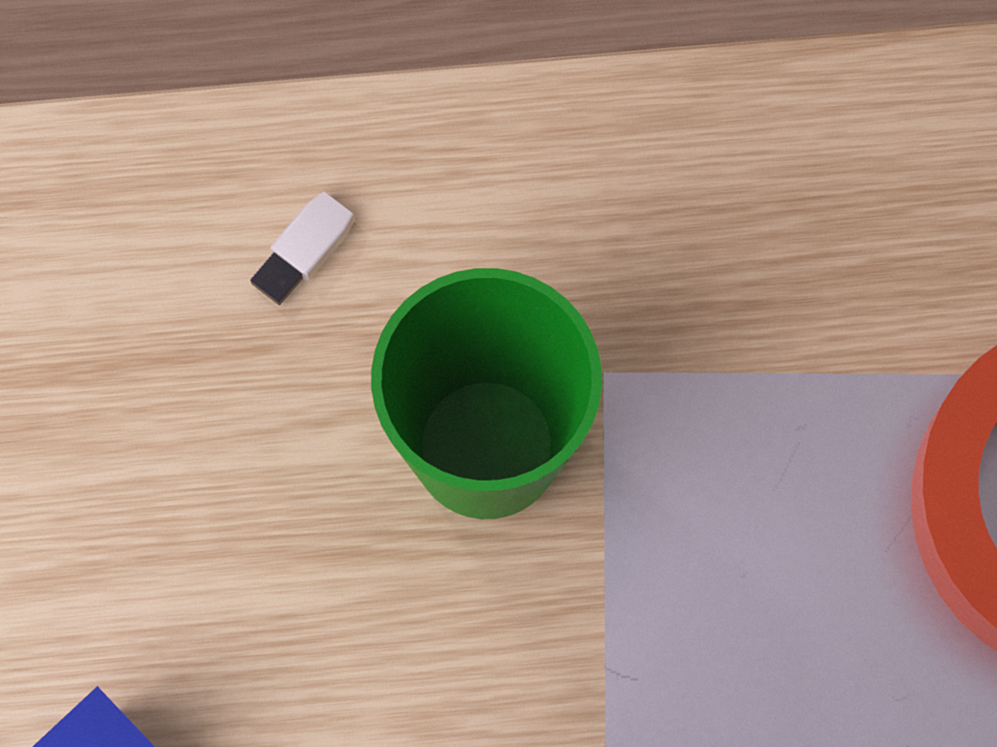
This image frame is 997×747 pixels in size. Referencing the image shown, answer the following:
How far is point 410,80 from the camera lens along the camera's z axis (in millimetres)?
892

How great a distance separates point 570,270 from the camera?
2.873 feet

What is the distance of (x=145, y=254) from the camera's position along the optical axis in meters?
0.88

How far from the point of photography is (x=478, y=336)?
0.83 meters

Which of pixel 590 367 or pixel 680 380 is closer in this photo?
pixel 590 367

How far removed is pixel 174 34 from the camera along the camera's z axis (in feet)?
5.93

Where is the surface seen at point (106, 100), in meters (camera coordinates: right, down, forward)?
(-0.127, -0.089, 0.890)

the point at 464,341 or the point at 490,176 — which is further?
the point at 490,176

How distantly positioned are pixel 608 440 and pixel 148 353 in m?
0.15

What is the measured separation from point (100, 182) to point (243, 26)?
94.3 centimetres

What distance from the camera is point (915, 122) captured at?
0.89 m

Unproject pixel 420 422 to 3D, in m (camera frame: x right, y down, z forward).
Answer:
(-0.024, 0.015, 0.850)

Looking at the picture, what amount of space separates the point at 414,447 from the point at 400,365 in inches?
1.47

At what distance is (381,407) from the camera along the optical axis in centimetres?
77.6

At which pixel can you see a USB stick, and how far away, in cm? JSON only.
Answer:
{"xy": [303, 246], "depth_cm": 86.9}

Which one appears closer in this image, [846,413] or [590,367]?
[590,367]

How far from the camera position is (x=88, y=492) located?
856mm

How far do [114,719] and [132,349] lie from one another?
13.2 centimetres
